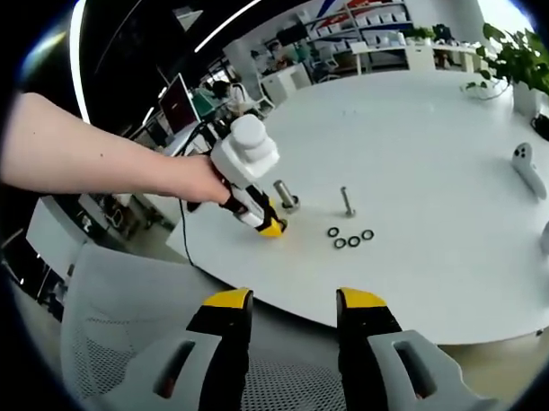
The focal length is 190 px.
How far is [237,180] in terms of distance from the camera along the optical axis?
230mm

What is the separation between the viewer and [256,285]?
28.7cm

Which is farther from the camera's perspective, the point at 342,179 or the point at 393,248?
the point at 342,179

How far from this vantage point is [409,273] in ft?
0.598

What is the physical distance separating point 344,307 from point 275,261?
0.740 feet

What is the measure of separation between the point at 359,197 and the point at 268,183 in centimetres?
23.4

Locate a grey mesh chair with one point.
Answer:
(119, 314)

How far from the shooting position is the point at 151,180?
19.0cm

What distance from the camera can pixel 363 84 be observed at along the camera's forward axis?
70.0cm

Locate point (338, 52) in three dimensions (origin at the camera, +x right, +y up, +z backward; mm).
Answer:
(1550, 3959, -3506)

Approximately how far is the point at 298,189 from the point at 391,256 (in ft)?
0.768

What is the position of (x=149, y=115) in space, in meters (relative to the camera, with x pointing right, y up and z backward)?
(-3.449, 2.440, -3.936)

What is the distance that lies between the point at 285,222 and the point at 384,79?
88.2 centimetres

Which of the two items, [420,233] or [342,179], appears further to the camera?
[342,179]

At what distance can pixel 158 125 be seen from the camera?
13.250 ft

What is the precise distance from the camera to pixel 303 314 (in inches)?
8.63

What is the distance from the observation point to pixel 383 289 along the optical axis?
0.189m
